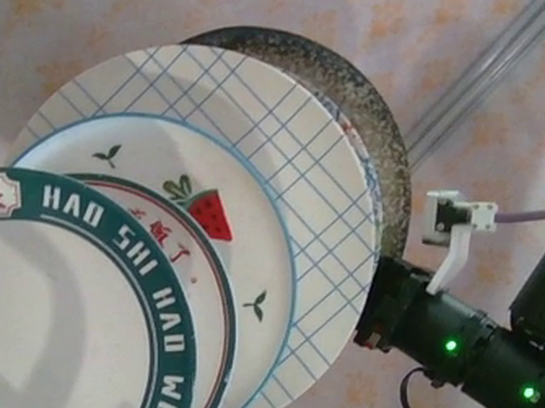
From where the picture was taken, the lettered plate @ (25, 347) is about 29.1 cm away.
The camera depth at point (158, 194) is 36.1 cm.
distance from point (407, 384) to the lettered plate @ (25, 347) is roughly 65.7 cm
Point (313, 121) lies at roughly 41.6 cm from the camera.
